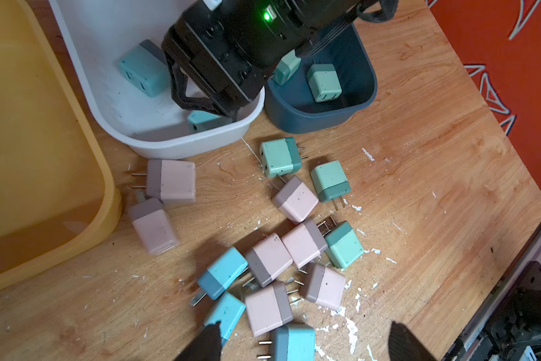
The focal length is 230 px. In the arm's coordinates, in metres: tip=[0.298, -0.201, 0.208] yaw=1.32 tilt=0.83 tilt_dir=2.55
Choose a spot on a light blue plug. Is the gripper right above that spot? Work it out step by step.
Light blue plug: pixel (292, 348)
Spot straight below the gripper: (248, 301)
Offset right in the picture ≈ 0.048 m
Offset up in the picture ≈ -0.046 m
Picture right, in the arm's axes = (cos(yaw), sin(yaw)) = (cos(1.32), sin(1.32)) = (0.248, 0.969)
Picture up, in the arm's axes = (-sin(yaw), cos(yaw)) = (-0.969, 0.248)
Move = offset right × picture right + offset up × picture up = 0.048 × (0.248, 0.969) + (-0.046) × (-0.969, 0.248) = (0.056, 0.035) m
Target = tip + move = (0.298, -0.201) + (0.056, 0.035) = (0.354, -0.166) m
Length of the move = √(0.056² + 0.035²) = 0.066 m
Lined up (within 0.02 m)? 0.066 ≥ 0.02, so no
